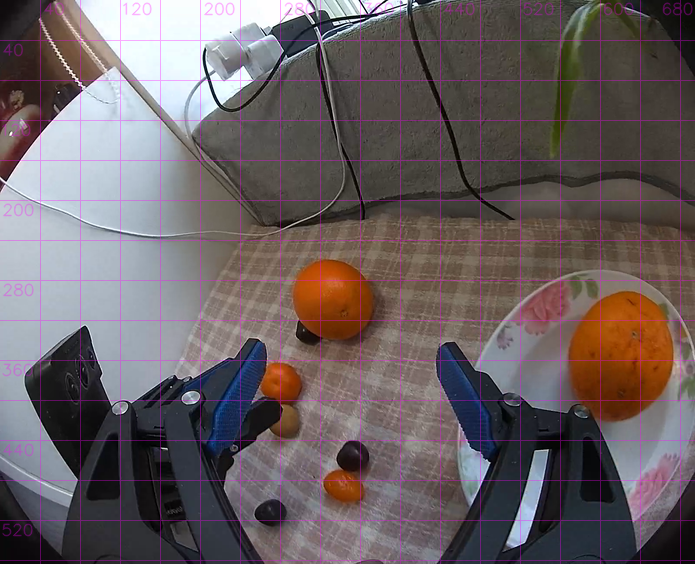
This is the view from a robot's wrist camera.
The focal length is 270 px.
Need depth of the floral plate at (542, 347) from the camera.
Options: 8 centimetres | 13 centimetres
13 centimetres
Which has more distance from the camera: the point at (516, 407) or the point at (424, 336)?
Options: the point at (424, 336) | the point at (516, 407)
the point at (424, 336)
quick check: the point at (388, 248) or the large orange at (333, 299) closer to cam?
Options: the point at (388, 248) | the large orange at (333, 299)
the large orange at (333, 299)
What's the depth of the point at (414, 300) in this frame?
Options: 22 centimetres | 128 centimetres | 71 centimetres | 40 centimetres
22 centimetres
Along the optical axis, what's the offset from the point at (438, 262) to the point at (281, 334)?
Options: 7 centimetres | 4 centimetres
4 centimetres
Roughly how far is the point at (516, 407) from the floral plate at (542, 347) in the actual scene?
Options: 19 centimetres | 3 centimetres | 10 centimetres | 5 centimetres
10 centimetres
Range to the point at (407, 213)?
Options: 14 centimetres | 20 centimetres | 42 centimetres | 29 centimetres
29 centimetres
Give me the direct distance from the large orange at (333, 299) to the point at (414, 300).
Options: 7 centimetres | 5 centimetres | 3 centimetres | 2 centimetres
7 centimetres
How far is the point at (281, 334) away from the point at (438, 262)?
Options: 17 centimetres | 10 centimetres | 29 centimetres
17 centimetres
